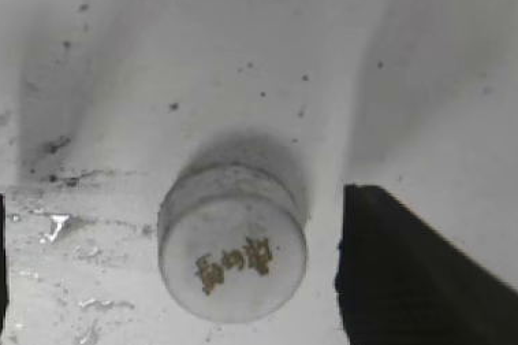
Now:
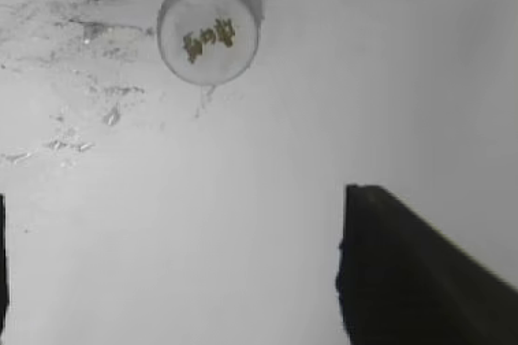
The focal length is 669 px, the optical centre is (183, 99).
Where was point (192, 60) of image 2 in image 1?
[207, 291]
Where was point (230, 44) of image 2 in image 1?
[265, 271]
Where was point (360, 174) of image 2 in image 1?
out of view
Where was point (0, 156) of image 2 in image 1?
out of view
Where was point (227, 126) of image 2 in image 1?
out of view
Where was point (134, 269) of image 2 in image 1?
out of view
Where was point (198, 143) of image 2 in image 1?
out of view
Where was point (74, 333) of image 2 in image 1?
out of view
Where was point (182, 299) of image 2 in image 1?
out of view
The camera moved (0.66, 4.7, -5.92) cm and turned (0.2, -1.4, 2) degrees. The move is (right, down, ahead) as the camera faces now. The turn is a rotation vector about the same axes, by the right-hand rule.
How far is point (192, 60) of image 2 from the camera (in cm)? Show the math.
Match in image 1: (207, 291)
Lens distortion: small
With the camera's turn undone = (207, 291) rotated by (-0.2, 1.4, -2) degrees = (230, 293)
Parallax in y = 293 − 60 = 233 px
Pixels from centre = 293 − 99 = 194 px
Depth = (focal length × move down − pixels from centre × move ahead) / parallax = (669 × 4.7 − 194 × (-5.92)) / 233 = (3144.3 − (-1148.48)) / 233 = 4292.78 / 233 = 18.4 cm
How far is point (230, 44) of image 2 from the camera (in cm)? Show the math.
Match in image 1: (265, 271)
Lens distortion: small
With the camera's turn undone = (265, 271) rotated by (-0.2, 1.4, -2) degrees = (288, 271)
Parallax in y = 271 − 44 = 227 px
Pixels from centre = 271 − 99 = 172 px
Depth = (focal length × move down − pixels from centre × move ahead) / parallax = (669 × 4.7 − 172 × (-5.92)) / 227 = (3144.3 − (-1018.24)) / 227 = 4162.54 / 227 = 18.3 cm
